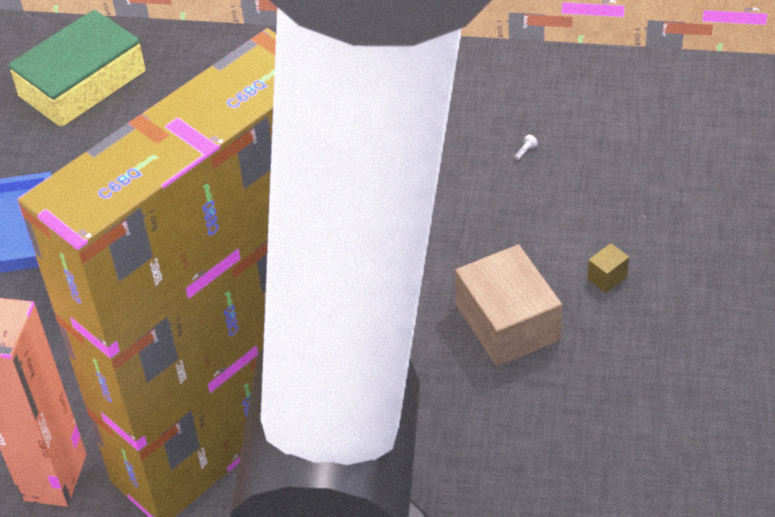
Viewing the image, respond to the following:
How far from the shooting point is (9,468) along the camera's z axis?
1.115 m

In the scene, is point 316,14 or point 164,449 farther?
point 164,449

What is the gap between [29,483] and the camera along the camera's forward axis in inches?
44.36

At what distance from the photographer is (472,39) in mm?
1455

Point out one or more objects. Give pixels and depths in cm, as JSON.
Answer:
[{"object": "block", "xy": [508, 304], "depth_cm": 118.8}]

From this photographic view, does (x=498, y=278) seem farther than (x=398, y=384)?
Yes

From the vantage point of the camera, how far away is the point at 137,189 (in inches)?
36.42

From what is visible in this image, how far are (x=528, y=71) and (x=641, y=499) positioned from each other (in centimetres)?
45.8

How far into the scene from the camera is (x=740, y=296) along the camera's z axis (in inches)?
48.82

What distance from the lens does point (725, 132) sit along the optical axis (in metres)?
1.359

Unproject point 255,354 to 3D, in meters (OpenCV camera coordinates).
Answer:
(-0.092, 0.067, 1.099)

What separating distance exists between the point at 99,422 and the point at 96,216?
0.717ft

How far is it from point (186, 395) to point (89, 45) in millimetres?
475

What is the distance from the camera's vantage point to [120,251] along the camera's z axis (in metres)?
0.929

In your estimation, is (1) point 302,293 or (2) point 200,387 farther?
(2) point 200,387

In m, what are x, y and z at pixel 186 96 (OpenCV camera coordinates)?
(-0.124, -0.100, 0.976)

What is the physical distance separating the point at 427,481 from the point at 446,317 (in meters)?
0.153

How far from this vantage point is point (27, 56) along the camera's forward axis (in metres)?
1.412
